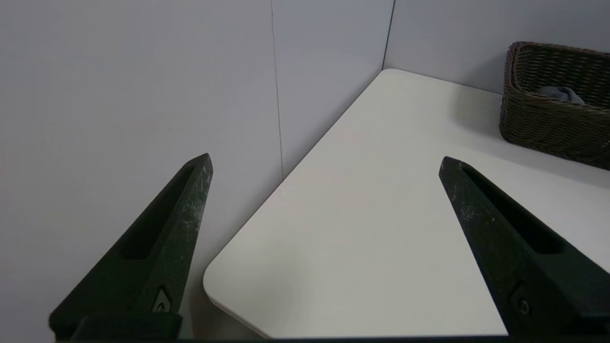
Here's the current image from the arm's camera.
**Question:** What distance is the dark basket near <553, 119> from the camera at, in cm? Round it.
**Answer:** 42 centimeters.

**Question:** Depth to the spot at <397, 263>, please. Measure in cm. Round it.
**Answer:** 34 centimeters.

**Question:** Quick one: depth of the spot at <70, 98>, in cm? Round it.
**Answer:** 17 centimeters.

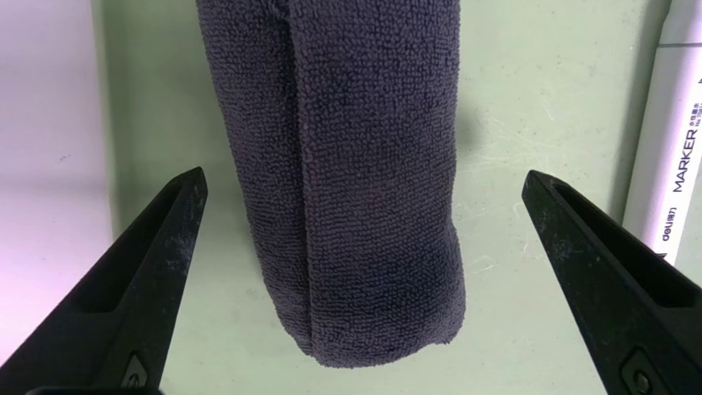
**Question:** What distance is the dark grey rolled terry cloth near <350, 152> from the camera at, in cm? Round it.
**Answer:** 10 centimeters.

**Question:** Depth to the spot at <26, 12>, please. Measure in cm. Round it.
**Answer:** 12 centimeters.

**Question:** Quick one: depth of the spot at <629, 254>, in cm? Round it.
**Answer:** 9 centimeters.

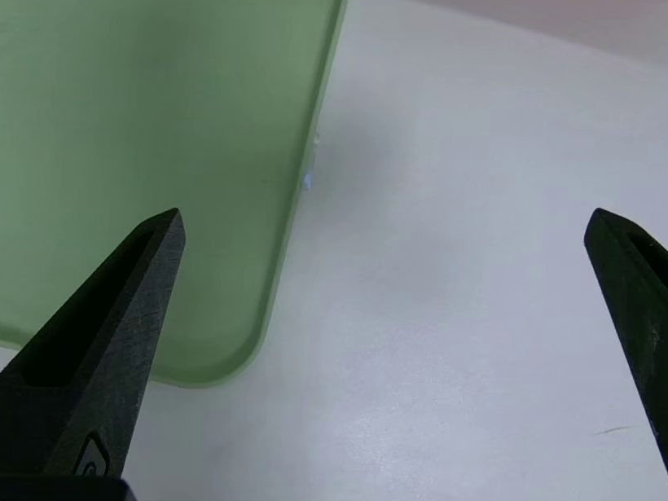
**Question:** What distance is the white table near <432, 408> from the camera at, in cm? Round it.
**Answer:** 28 centimeters.

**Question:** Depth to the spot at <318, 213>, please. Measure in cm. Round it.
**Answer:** 28 centimeters.

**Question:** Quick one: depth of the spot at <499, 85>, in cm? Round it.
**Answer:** 29 centimeters.

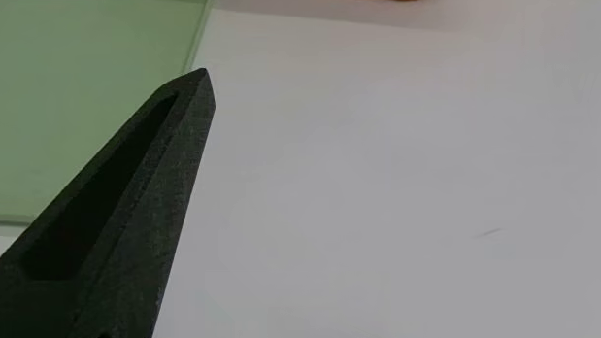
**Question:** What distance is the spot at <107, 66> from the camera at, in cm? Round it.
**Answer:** 44 centimeters.

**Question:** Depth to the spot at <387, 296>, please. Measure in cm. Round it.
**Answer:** 33 centimeters.

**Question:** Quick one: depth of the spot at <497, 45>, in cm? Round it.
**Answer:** 49 centimeters.

